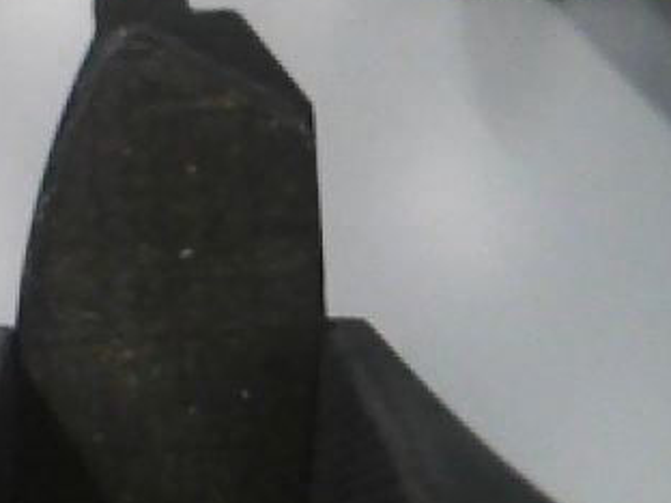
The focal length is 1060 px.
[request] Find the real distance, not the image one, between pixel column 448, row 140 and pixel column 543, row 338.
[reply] 0.51 m
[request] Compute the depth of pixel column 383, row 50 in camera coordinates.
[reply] 2.28 m
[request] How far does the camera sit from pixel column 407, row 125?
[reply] 2.05 m
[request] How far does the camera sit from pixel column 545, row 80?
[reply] 2.21 m
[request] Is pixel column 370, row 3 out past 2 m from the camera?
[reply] yes
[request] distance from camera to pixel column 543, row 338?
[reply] 1.63 m
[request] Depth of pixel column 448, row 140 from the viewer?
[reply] 2.02 m
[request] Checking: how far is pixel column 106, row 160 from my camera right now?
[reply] 0.12 m
